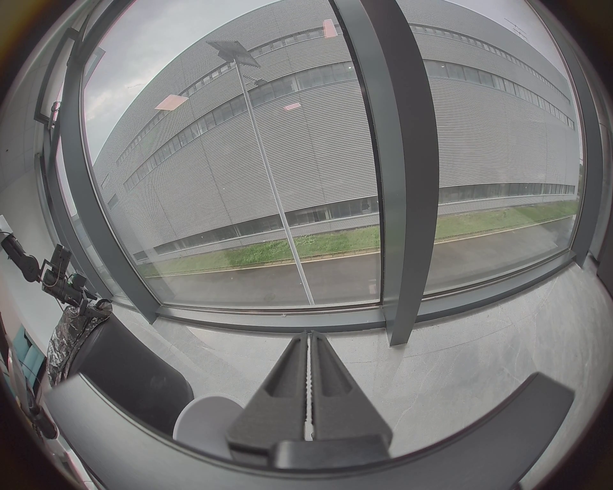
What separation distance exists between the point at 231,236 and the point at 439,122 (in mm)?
714

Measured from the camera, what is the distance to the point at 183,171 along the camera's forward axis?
443mm

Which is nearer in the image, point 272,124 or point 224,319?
point 272,124

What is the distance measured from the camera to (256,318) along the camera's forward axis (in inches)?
26.31

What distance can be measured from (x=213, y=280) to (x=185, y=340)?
1.260 feet

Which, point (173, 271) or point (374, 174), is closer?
point (374, 174)

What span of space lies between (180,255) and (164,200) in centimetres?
26.0

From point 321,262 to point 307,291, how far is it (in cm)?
14.9

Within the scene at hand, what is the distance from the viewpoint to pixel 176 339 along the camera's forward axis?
0.673m

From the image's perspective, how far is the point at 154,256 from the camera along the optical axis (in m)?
0.688

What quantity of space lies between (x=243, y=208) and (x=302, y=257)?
0.804 feet

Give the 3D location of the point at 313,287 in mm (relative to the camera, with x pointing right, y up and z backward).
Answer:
(28, -154, -606)

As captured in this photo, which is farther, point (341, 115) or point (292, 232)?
point (292, 232)

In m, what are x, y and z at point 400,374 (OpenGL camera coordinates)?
(0.281, -0.383, -0.375)

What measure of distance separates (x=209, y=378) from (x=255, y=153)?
0.813 metres

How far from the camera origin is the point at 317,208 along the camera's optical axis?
45.6cm

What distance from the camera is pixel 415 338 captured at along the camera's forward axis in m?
0.449

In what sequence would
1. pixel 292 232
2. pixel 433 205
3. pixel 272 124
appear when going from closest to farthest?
pixel 433 205
pixel 272 124
pixel 292 232

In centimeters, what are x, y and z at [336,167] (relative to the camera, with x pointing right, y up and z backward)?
(7.7, 20.0, -39.2)

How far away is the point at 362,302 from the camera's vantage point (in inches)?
23.45

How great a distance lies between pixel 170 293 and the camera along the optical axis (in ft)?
2.744

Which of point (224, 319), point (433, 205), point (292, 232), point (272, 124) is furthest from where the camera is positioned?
point (224, 319)

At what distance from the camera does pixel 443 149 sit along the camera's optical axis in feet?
1.047
